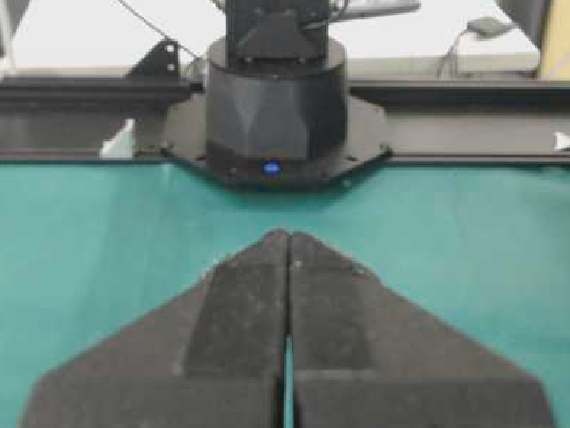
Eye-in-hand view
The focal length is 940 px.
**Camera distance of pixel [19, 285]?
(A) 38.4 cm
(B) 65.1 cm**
(B) 65.1 cm

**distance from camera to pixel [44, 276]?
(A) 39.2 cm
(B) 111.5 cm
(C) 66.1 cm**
(C) 66.1 cm

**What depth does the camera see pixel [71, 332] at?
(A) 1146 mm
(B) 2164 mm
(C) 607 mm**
(C) 607 mm

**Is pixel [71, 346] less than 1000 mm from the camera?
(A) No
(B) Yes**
(B) Yes

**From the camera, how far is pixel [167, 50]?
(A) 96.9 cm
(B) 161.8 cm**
(A) 96.9 cm

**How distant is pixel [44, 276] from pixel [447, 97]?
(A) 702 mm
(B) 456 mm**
(B) 456 mm

